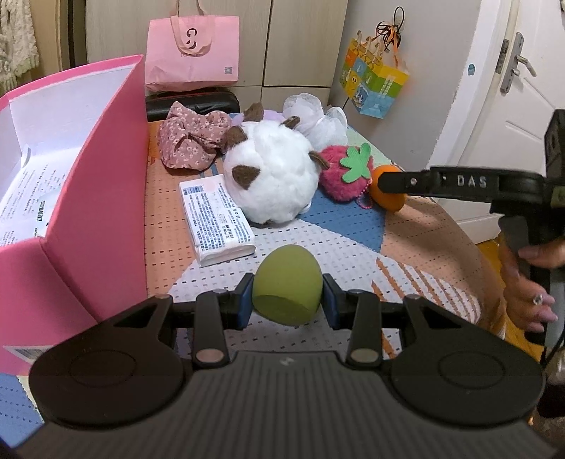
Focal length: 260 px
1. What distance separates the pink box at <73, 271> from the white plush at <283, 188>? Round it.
Around 6 inches, point to point.
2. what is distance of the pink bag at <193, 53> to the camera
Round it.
It's about 27 inches away.
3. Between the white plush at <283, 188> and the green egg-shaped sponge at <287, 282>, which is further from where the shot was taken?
The white plush lies farther out.
